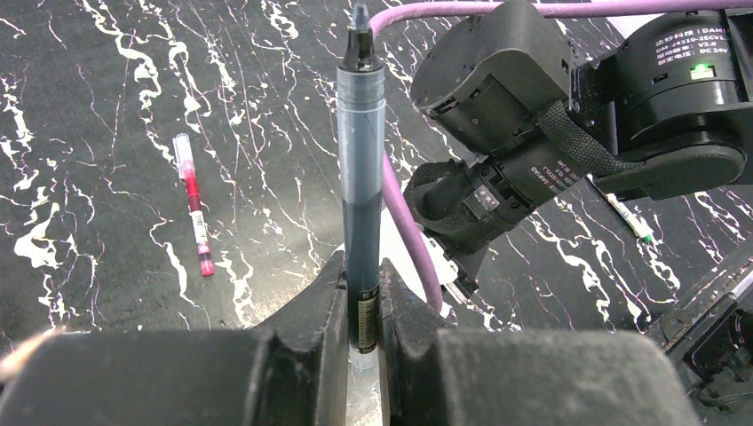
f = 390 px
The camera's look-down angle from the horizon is 62°.
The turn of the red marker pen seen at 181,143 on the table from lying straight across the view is 71°.
